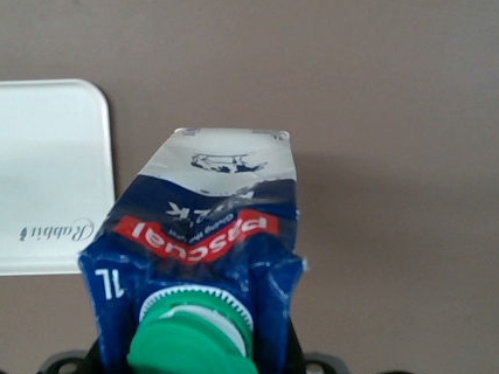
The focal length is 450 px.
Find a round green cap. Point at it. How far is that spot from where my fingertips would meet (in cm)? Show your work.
Where the fingertips would meet: pixel (205, 332), depth ≈ 16.4 cm
Round green cap: pixel (192, 344), depth ≈ 10.9 cm
Ahead = object depth − fingertip depth = 10.9 − 16.4 = -5.5 cm
Right of the fingertips ≈ 0.0 cm
Down from the fingertips ≈ -1.7 cm
Straight-line distance = √(ahead² + right² + down²) = √((-5.5)² + 0.0² + (-1.7)²) = 5.8 cm
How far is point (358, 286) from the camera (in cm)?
54.5
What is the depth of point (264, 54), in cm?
49.1
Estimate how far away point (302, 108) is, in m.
0.503
